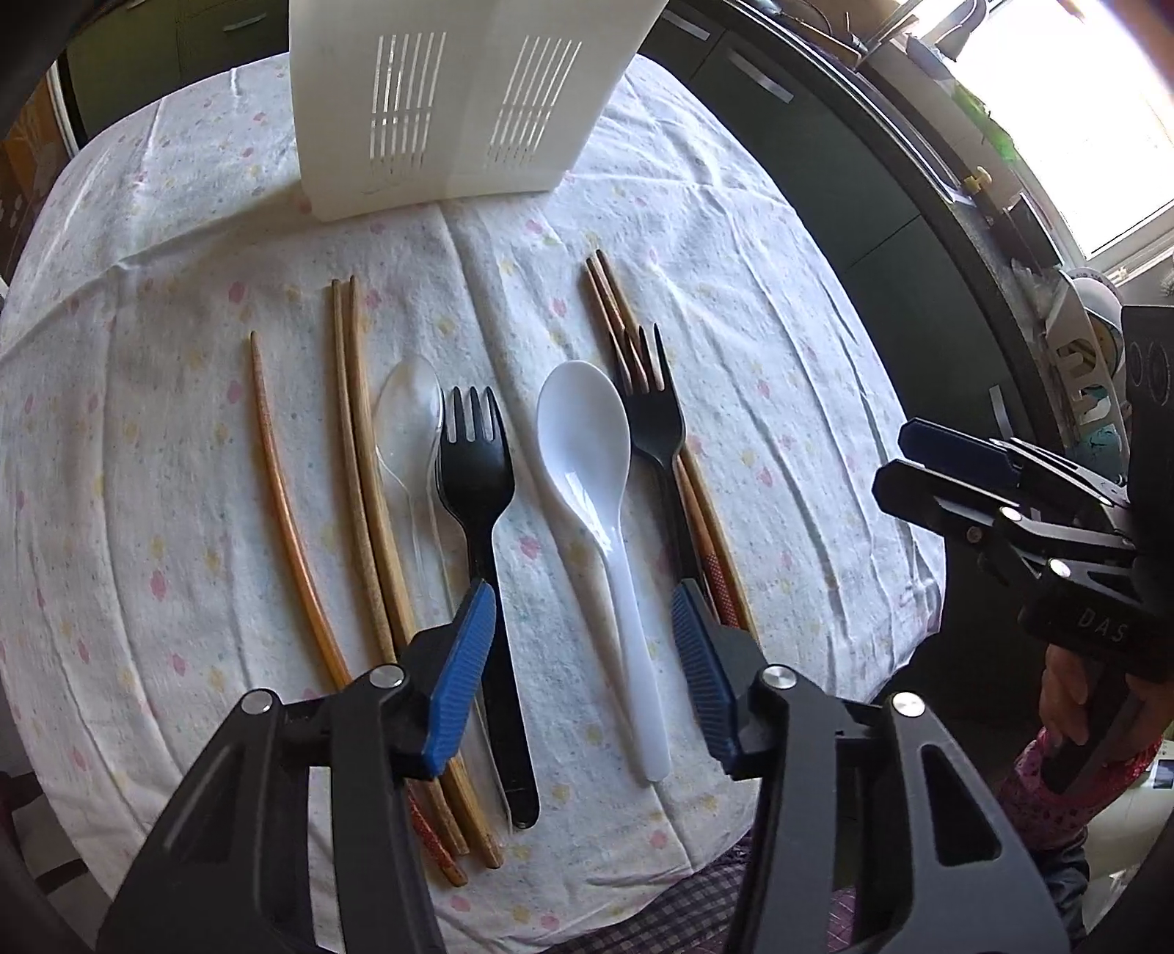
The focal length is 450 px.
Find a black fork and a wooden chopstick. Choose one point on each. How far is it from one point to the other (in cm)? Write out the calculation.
Black fork: pixel (654, 412), depth ≈ 18.0 cm
Wooden chopstick: pixel (291, 538), depth ≈ 12.7 cm
Offset across the image ≈ 13.4 cm
Depth offset = 18.0 − 12.7 = 5.3 cm
Total distance = √(offset across the image² + depth offset²) = √(13.4² + 5.3²) = 14.4 cm
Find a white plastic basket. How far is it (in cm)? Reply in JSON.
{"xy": [495, 127], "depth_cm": 14.7}
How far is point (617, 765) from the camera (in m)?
0.149
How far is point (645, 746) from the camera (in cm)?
15.4
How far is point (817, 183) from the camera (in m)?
0.462
